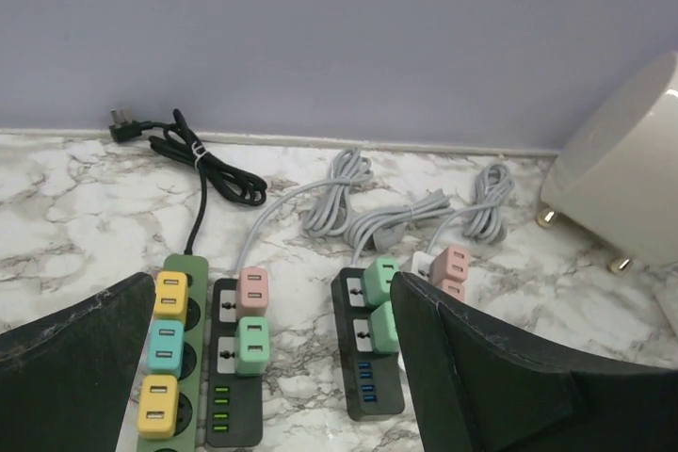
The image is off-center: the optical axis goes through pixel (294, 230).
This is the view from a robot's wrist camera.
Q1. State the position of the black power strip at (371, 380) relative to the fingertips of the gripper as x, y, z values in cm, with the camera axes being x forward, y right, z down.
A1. (25.0, 8.3, 12.8)

